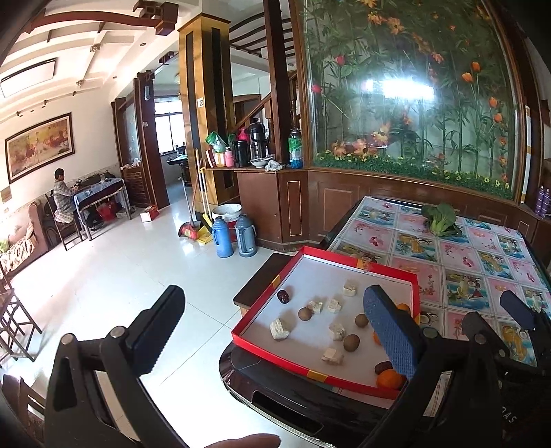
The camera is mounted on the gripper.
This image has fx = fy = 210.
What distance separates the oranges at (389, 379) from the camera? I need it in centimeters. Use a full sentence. Along the camera's viewing axis, the oranges at (389, 379) is 17.5 cm out.
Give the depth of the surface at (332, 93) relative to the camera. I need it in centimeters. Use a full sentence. The range from the camera to the surface at (332, 93) is 129.2 cm.
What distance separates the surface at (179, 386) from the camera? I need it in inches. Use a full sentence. The surface at (179, 386) is at a depth of 30.5 in.
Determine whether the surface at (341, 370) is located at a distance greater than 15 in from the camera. no
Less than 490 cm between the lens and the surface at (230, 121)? yes
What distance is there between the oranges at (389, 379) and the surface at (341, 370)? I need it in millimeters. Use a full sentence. The oranges at (389, 379) and the surface at (341, 370) are 68 mm apart.
